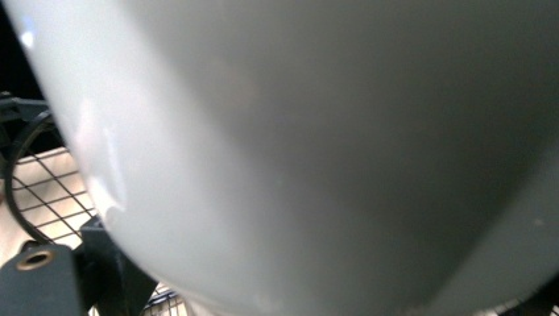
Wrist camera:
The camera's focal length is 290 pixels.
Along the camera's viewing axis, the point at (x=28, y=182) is 35.5 centimetres out.
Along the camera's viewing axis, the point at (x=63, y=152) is 39.5 centimetres out.
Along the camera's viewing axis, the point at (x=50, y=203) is 31.9 centimetres out.
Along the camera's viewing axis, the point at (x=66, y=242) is 27.3 centimetres out.
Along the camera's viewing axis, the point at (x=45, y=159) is 38.8 centimetres out.
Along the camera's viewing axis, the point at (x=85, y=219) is 29.6 centimetres out.
